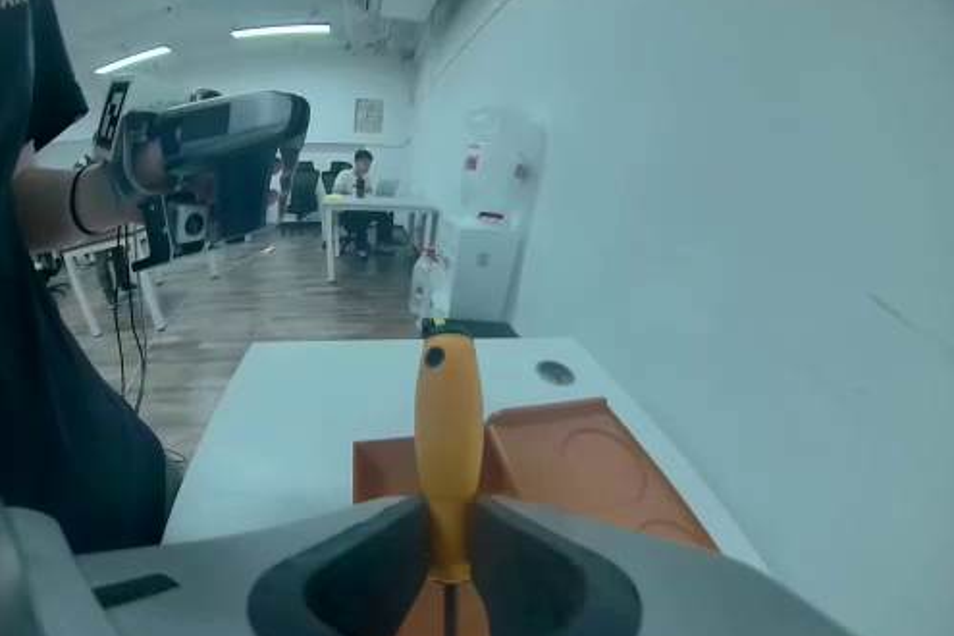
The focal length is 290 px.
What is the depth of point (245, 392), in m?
0.33
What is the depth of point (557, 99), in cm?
84.9
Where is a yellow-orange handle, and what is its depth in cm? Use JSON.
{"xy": [450, 384], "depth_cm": 10.8}
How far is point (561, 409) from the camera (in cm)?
26.9
